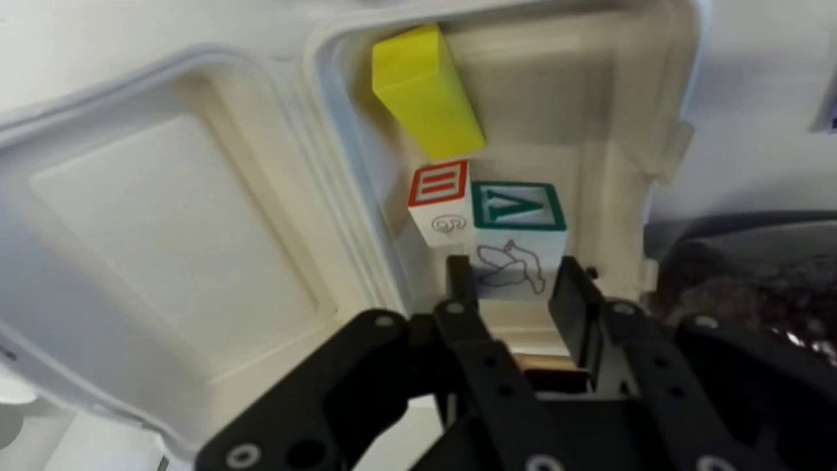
Would you say the yellow block near (416, 87) is wider than 2 centimetres? (Y/N)
Answer:
Y
